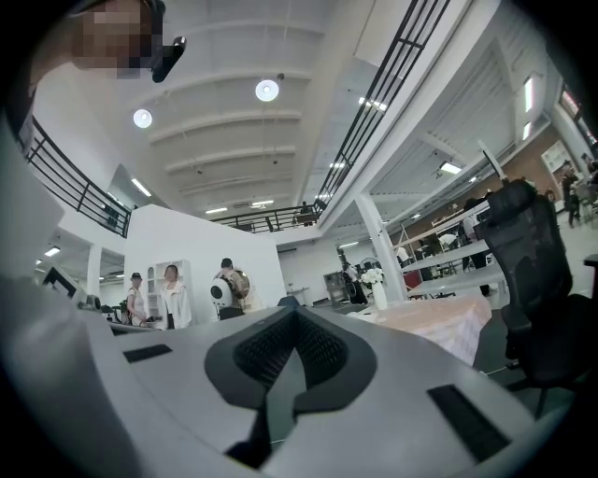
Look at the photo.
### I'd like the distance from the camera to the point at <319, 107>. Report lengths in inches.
approx. 129.2 inches

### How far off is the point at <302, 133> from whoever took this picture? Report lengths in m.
approx. 4.668 metres

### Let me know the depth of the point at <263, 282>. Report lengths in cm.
approx. 270.8 centimetres

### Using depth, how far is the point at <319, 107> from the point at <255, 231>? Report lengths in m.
approx. 4.625 metres

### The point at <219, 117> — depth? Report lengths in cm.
approx. 332.7 centimetres

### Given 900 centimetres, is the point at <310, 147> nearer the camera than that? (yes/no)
yes

